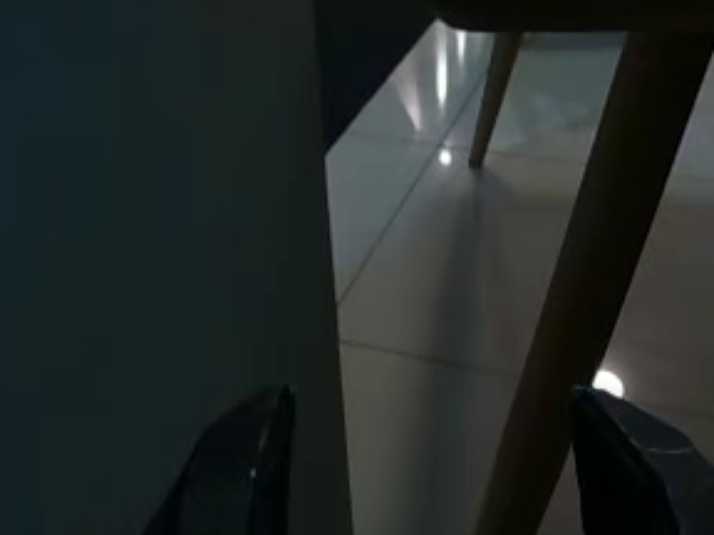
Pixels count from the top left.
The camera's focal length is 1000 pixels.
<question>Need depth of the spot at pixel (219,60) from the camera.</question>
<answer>Seen from the camera, the spot at pixel (219,60) lies at a depth of 38.1 cm.</answer>
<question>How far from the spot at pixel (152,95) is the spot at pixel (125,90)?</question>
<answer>Measured in 3D, the distance from the spot at pixel (125,90) to the spot at pixel (152,95) is 1.8 cm.</answer>
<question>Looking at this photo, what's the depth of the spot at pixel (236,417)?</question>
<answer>Measured from the camera, the spot at pixel (236,417) is 10.4 cm away.</answer>
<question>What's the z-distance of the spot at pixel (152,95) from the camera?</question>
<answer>Looking through the camera, the spot at pixel (152,95) is about 33.8 cm away.</answer>
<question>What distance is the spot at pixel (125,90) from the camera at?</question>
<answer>The z-distance from the camera to the spot at pixel (125,90) is 32.1 cm.</answer>
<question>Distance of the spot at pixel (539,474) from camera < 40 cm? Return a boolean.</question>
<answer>false</answer>
